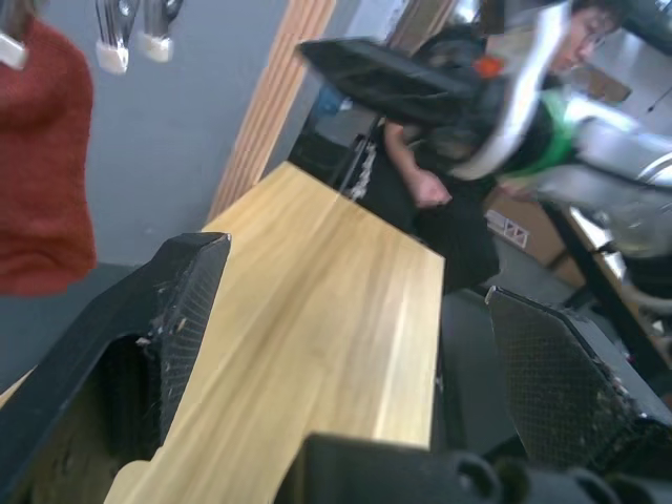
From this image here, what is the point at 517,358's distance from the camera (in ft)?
0.288

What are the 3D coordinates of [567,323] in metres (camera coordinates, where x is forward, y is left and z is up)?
(0.075, -0.043, -0.013)

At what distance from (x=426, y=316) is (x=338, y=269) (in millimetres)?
125

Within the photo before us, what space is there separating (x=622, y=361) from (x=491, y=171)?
0.553 ft

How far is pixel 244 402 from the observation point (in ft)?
1.043

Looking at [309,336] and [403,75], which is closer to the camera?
[403,75]

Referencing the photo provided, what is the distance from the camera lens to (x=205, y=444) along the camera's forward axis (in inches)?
11.03

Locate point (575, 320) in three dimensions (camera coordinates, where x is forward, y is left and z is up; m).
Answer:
(0.076, -0.045, -0.013)

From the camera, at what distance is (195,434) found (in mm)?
282

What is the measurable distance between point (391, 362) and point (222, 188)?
0.310m

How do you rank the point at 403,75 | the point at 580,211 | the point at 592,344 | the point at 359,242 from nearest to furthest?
the point at 592,344, the point at 403,75, the point at 580,211, the point at 359,242

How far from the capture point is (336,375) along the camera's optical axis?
0.382 m

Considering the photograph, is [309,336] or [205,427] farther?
[309,336]

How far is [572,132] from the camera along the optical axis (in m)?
0.230

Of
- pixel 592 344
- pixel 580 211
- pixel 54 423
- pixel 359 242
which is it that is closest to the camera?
pixel 54 423

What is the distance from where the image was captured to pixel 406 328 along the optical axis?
0.479 m

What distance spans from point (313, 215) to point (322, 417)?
0.282m

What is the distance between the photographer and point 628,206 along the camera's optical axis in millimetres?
250

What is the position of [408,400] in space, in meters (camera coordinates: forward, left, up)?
(0.410, -0.073, -0.146)

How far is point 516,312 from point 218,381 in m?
0.276

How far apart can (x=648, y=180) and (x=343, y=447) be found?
10.68 inches

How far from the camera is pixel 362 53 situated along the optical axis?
0.599ft

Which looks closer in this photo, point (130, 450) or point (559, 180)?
point (130, 450)
